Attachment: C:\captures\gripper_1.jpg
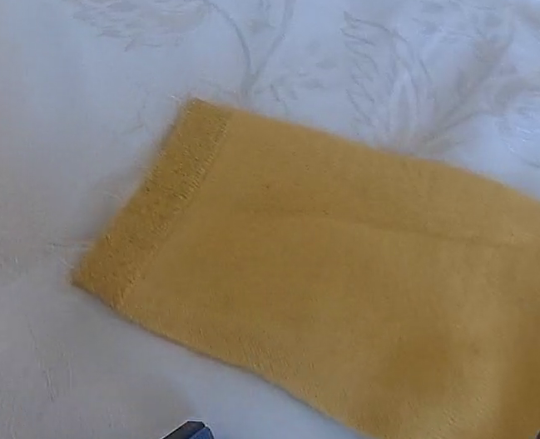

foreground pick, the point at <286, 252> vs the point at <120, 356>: The point at <120, 356>.
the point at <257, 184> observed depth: 20.1cm.
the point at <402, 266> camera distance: 18.6cm.
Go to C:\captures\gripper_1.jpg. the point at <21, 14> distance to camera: 22.2cm.
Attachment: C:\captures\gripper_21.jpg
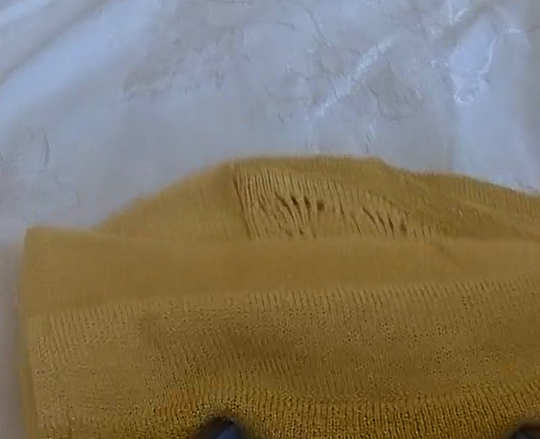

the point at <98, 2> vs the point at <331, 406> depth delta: 17.9cm.
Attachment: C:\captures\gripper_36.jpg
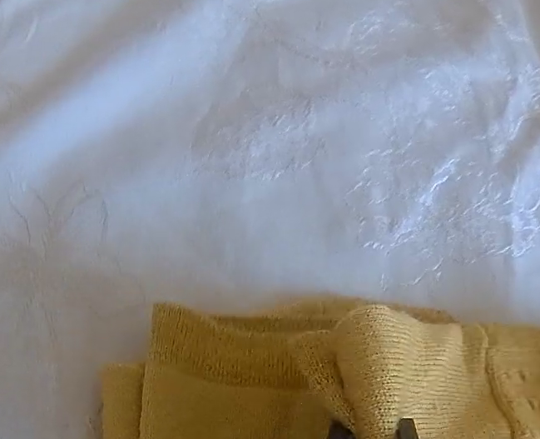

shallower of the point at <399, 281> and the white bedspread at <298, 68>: The point at <399, 281>.
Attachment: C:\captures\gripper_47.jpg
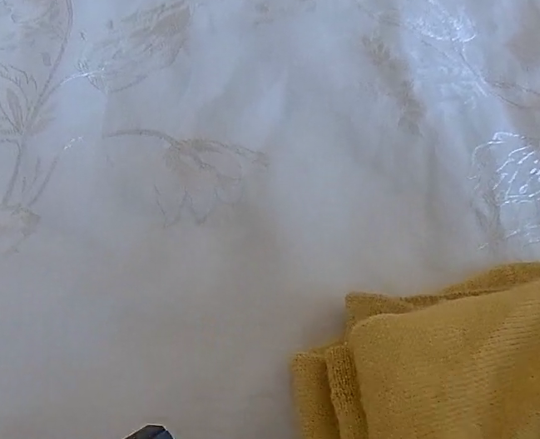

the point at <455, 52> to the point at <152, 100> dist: 13.4cm.
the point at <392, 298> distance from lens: 18.8cm.
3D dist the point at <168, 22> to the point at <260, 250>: 13.5cm.
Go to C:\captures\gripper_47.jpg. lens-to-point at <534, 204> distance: 21.6cm.
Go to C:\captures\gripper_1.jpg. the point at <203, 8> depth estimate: 24.0cm.
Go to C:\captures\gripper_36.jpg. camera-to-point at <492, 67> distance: 31.6cm.
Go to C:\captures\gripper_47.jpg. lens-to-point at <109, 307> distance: 20.0cm.
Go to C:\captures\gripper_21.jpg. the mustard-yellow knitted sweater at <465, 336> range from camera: 14.0cm.
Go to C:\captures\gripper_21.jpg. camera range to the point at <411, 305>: 14.5cm.
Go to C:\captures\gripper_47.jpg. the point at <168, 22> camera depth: 28.2cm.
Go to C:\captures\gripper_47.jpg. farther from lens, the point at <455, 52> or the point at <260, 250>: The point at <455, 52>.
